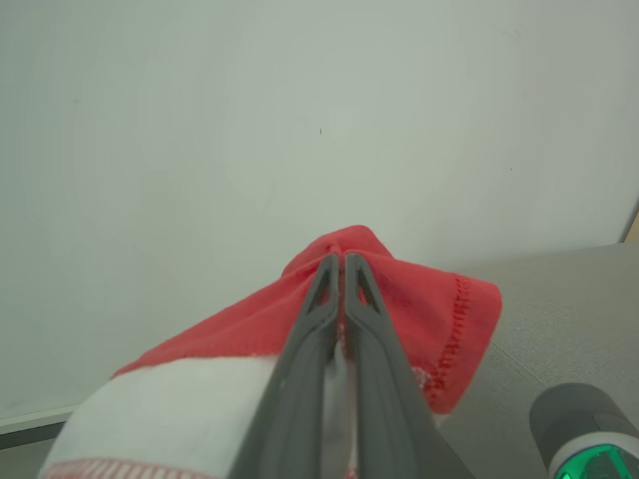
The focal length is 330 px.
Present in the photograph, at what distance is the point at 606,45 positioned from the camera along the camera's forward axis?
760 mm

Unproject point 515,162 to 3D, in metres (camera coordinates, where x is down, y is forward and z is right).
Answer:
(-0.205, 0.816, 0.522)

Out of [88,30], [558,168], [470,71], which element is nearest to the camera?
[88,30]

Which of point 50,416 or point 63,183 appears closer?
point 63,183

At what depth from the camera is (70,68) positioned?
0.436 metres

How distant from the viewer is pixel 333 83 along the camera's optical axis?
22.51 inches

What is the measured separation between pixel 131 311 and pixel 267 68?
484 millimetres

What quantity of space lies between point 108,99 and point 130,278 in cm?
28.6

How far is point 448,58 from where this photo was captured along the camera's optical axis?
2.071 ft

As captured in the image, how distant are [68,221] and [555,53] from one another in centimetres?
105.6

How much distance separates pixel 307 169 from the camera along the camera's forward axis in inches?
24.21

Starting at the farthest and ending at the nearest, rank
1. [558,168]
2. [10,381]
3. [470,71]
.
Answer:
[558,168] → [470,71] → [10,381]

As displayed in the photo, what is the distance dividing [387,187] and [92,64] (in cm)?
53.7

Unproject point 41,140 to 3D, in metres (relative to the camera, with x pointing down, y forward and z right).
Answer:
(-0.137, 0.453, -0.385)

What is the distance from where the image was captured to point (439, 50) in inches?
24.35

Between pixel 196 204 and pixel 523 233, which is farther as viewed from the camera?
pixel 523 233

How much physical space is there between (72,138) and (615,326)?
922 millimetres

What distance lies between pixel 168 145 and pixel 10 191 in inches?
8.84

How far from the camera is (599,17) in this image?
717 millimetres

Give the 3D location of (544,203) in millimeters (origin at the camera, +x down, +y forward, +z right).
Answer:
(-111, 928, 689)

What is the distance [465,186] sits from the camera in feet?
2.570

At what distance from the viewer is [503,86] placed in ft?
2.317

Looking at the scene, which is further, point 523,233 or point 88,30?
point 523,233
